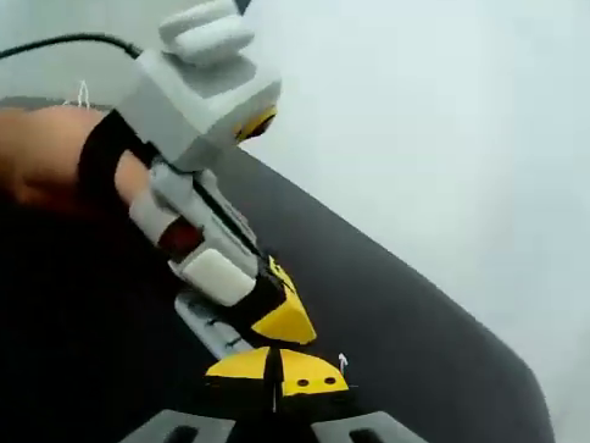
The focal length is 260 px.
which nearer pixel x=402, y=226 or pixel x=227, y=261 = pixel x=227, y=261
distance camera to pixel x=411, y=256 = 46 cm
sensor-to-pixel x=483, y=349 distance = 28 cm
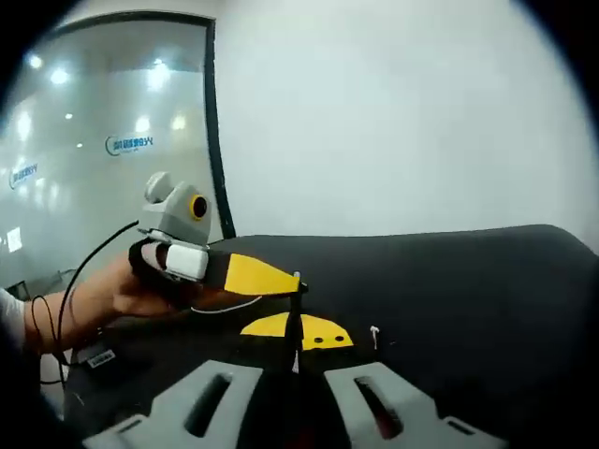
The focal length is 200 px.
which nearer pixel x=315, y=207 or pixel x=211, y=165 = pixel x=315, y=207
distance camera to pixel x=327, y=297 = 24 cm
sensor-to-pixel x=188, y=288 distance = 18 cm
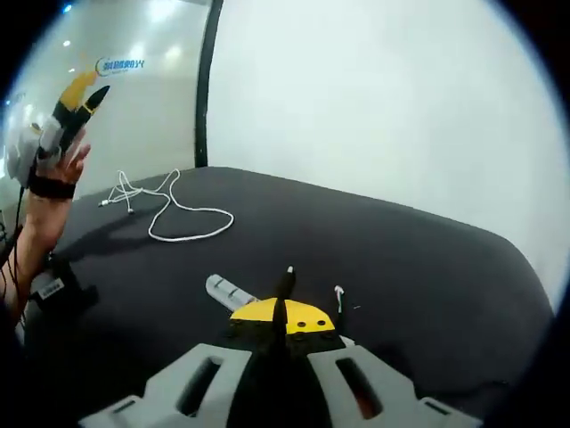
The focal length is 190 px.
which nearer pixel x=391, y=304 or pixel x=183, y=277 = pixel x=391, y=304
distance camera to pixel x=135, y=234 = 22 cm
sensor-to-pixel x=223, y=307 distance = 13 cm
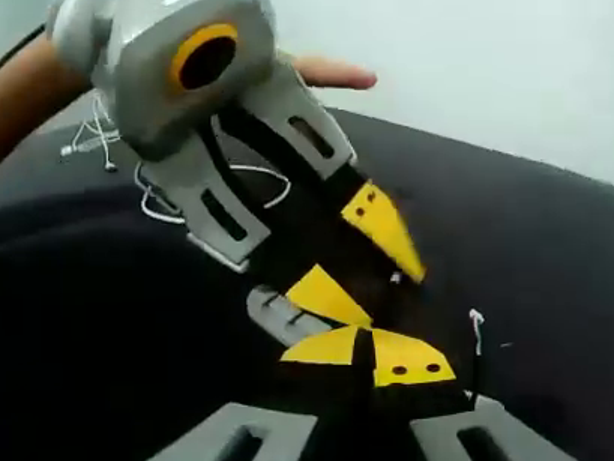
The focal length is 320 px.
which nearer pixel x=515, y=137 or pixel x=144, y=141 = pixel x=144, y=141
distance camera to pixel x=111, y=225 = 22 cm
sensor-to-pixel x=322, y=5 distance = 55 cm
